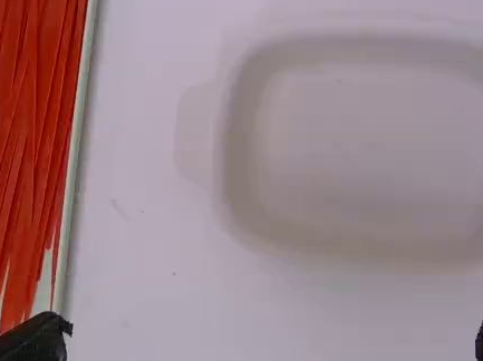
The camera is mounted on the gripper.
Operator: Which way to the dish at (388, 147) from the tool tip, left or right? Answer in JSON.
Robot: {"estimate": "right"}
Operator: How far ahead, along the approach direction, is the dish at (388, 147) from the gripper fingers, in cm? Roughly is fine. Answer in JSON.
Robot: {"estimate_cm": 19}
